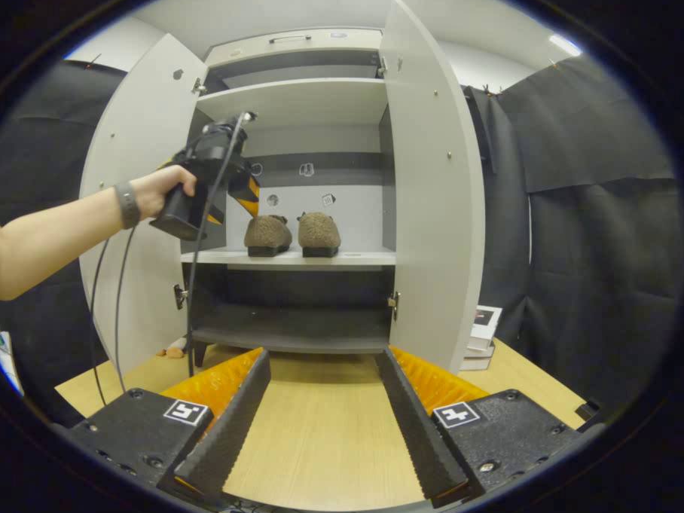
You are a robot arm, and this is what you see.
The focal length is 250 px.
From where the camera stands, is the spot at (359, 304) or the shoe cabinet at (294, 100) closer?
The shoe cabinet at (294, 100).
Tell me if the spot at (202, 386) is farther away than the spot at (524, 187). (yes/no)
No.
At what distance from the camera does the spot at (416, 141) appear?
Roughly 30.1 centimeters.
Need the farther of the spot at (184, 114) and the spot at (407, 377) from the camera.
The spot at (184, 114).
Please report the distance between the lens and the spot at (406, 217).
Roughly 37.4 centimeters.
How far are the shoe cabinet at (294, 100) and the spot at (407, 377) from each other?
Roughly 66.0 centimeters.
